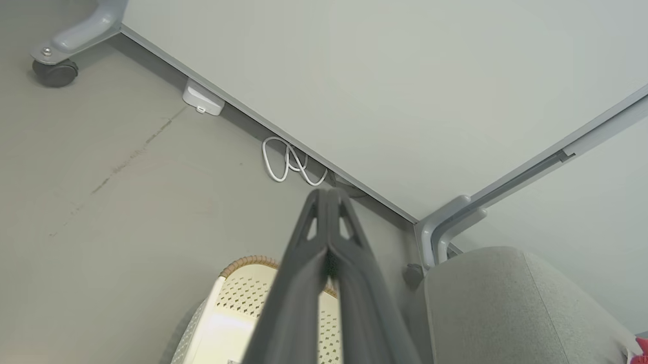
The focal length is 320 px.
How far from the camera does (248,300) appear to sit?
51.3cm

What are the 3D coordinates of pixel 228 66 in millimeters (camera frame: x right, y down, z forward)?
(-212, -260, 706)

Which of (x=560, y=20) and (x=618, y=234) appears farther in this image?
(x=618, y=234)

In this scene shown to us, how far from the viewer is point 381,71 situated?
67.2 centimetres

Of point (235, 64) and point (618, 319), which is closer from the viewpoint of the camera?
point (235, 64)

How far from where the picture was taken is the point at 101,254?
0.476 metres

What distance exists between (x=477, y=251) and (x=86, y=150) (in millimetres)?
789

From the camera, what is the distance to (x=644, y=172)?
2.419ft

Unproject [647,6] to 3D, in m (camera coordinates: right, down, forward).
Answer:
(0.601, -0.328, 0.519)

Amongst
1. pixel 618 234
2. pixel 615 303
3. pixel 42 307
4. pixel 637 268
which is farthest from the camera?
pixel 615 303

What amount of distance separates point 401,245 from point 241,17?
0.754m

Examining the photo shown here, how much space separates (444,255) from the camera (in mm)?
954

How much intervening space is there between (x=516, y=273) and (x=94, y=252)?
28.11 inches

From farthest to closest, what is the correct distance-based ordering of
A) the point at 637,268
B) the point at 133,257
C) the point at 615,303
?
the point at 615,303 → the point at 637,268 → the point at 133,257

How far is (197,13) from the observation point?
0.639 metres

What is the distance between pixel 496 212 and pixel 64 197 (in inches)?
39.71

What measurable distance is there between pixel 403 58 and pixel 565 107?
388 mm

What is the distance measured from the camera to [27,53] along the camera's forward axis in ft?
1.919

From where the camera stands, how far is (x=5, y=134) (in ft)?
1.594

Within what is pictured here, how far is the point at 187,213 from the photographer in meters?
0.602

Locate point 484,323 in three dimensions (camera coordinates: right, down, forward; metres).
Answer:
(0.288, 0.256, 0.550)

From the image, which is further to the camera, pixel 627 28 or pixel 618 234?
pixel 618 234

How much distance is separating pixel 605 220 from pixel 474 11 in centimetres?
74.5
